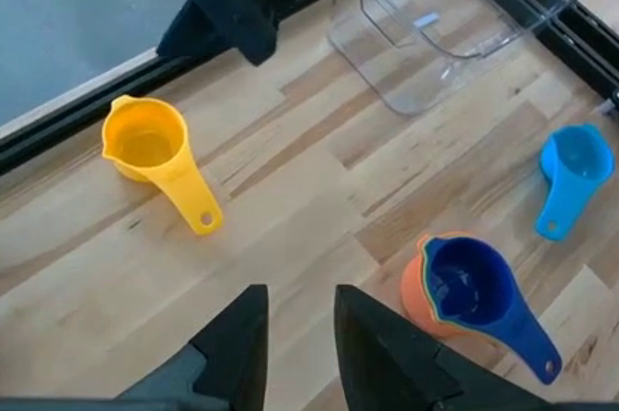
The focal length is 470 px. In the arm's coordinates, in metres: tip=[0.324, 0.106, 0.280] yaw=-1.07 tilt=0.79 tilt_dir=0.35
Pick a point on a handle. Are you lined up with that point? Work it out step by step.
Handle: pixel (180, 181)
Going straight down, the gripper lands at: (224, 400)
Offset right in the image ≈ -0.046 m
Offset up in the image ≈ 0.170 m
Image right, in the arm's axes = (cos(yaw), sin(yaw)) = (cos(-1.07), sin(-1.07)) = (0.480, -0.877)
Image up, in the arm's axes = (-sin(yaw), cos(yaw)) = (0.877, 0.480)
Move = offset right × image right + offset up × image up = -0.046 × (0.480, -0.877) + 0.170 × (0.877, 0.480) = (0.127, 0.122) m
Target = tip + move = (0.324, 0.106) + (0.127, 0.122) = (0.451, 0.228) m
Distance to move = √(0.127² + 0.122²) = 0.176 m
Lined up (within 0.02 m)? 0.176 ≥ 0.02, so no
